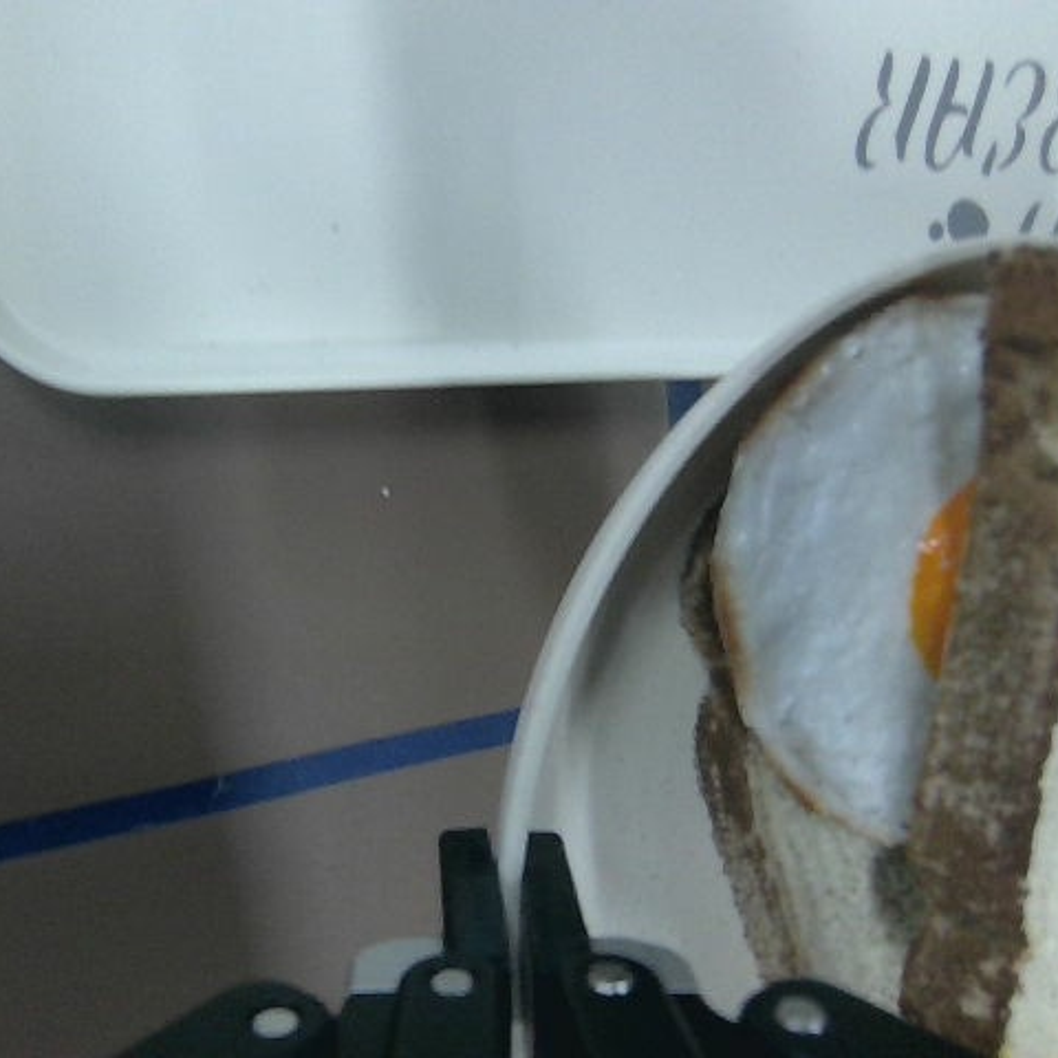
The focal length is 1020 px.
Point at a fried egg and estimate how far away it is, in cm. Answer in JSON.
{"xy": [840, 534], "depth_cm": 16.8}
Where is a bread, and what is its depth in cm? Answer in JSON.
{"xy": [973, 926], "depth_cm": 15.9}
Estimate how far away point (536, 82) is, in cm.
26.2
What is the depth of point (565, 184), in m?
0.268
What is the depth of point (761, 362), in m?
0.177
